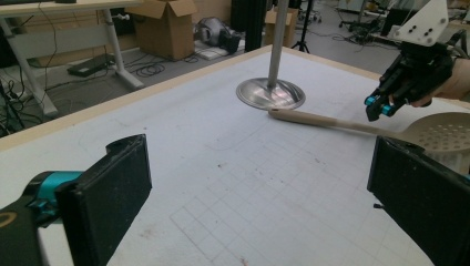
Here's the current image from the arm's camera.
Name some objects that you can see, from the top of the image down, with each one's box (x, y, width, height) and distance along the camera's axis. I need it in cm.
cardboard box: [125, 0, 72, 60]; 210.2 cm
white desk: [0, 0, 144, 117]; 149.8 cm
metal stand: [236, 0, 69, 110]; 51.3 cm
metal stand: [339, 0, 29, 32]; 332.2 cm
cardboard box: [9, 11, 128, 55]; 184.4 cm
white desk: [0, 48, 431, 218]; 31.9 cm

